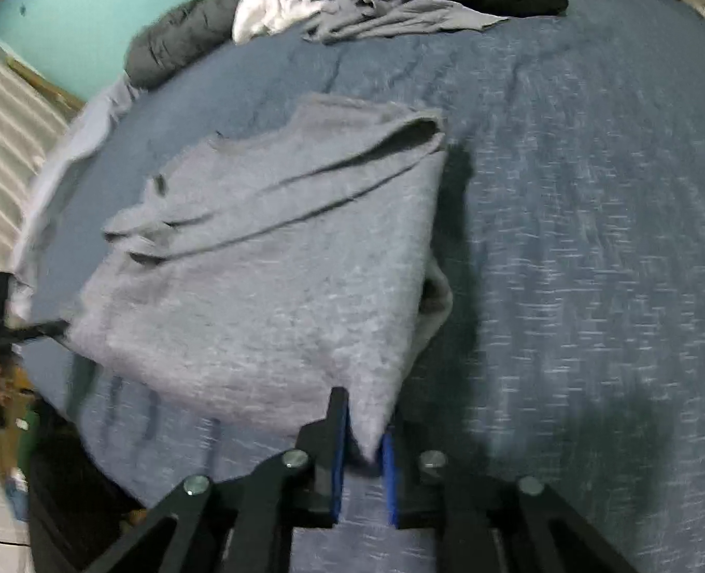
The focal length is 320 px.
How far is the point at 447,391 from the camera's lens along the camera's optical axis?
0.155 m

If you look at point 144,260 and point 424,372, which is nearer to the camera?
point 424,372

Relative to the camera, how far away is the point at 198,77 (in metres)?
0.643

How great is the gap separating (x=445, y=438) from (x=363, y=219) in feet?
0.460

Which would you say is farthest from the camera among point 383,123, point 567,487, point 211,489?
point 383,123

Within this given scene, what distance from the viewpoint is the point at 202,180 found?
0.337m

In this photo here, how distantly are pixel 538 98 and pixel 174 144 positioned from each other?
544 millimetres

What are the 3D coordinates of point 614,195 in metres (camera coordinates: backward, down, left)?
(-0.159, -0.069, -0.179)

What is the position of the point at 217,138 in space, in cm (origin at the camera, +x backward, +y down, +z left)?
(-36.2, -19.9, 17.7)

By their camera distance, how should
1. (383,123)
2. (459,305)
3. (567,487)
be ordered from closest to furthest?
(567,487) < (459,305) < (383,123)

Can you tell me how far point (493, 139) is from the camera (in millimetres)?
220

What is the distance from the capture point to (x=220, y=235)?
0.871ft

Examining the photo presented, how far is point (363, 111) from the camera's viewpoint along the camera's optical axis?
28.4 cm

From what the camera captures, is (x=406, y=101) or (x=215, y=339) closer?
(x=215, y=339)

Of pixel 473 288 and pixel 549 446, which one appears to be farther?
pixel 473 288

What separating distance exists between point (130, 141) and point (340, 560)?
0.999m

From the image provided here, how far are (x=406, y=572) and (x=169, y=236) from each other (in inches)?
14.02

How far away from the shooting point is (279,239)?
23.3 cm

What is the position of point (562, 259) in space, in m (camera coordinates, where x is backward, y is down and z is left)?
(-0.159, -0.019, -0.123)

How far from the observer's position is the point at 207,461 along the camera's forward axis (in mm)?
188

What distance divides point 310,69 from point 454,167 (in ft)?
1.007

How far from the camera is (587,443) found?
11.2 cm

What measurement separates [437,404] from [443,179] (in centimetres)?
15.8
